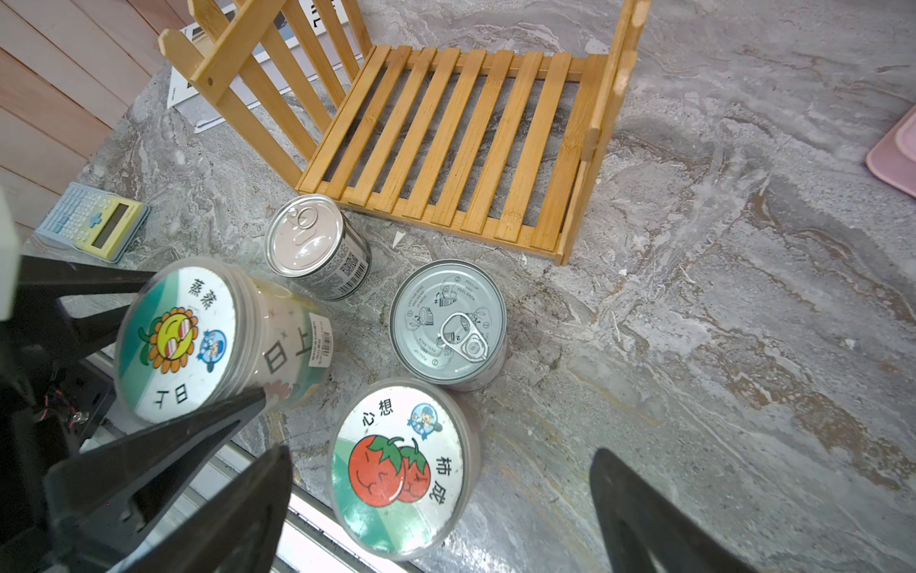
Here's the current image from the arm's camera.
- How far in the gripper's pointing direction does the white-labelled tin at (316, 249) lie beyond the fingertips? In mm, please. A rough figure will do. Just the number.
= 192
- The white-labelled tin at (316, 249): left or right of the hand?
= left
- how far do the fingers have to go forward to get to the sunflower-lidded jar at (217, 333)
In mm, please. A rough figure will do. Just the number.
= 70
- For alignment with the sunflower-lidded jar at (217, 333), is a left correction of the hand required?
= Yes.
